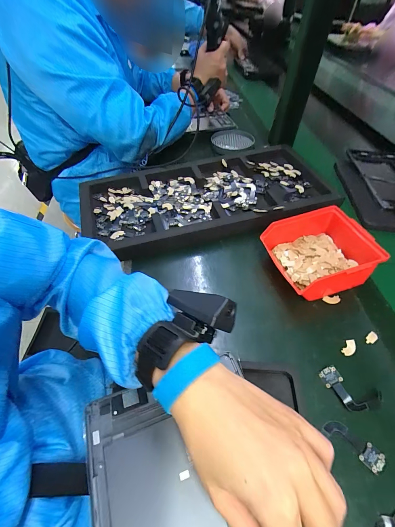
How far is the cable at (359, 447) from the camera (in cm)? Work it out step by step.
Edges: (326, 422), (384, 468)
True size ≈ 7.6 cm
Apparent size = √((384 − 326)² + (468 − 422)²) = 74 px
Focal length ≈ 260 px
Distance from the camera = focal length × true size / apparent size = 260 × 7.6 / 74 = 26.7 cm
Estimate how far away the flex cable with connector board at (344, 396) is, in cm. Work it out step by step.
Edges: (318, 373), (378, 406)
True size ≈ 7.8 cm
Apparent size = √((378 − 318)² + (406 − 373)²) = 68 px
Distance from the camera = focal length × true size / apparent size = 260 × 7.8 / 68 = 29.8 cm
